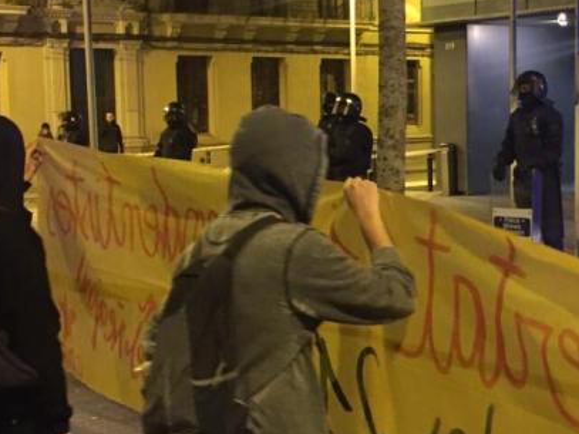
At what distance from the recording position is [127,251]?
5694 millimetres

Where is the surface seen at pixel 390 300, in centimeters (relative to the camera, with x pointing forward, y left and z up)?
(274, -24, -20)

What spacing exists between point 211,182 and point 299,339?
7.95 ft

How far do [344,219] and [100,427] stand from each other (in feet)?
10.5

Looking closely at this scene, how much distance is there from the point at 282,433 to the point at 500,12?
65.3ft

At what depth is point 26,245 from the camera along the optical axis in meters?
3.73

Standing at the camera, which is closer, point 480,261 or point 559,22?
point 480,261

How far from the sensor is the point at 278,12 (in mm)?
39448

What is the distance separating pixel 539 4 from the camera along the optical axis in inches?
829

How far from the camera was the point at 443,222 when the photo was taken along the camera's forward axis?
3700 millimetres

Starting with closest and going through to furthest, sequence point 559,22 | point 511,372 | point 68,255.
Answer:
1. point 511,372
2. point 68,255
3. point 559,22

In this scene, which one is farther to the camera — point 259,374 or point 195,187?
point 195,187

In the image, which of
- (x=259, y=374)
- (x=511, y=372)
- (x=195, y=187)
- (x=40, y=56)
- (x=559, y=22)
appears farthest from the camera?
(x=40, y=56)

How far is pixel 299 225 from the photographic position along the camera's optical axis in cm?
278

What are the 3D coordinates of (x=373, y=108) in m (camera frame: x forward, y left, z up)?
(41.65, -3.04, 3.91)

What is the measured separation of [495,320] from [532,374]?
0.72 ft

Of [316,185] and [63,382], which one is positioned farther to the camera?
[63,382]

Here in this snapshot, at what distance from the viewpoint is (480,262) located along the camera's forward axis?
11.6 feet

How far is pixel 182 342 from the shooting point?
2.75 meters

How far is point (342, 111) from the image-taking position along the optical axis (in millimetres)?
10746

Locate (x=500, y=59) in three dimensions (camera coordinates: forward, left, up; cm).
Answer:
(2258, -416, 312)

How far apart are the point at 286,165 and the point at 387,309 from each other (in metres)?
0.42

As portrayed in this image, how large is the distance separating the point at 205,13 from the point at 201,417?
3602cm
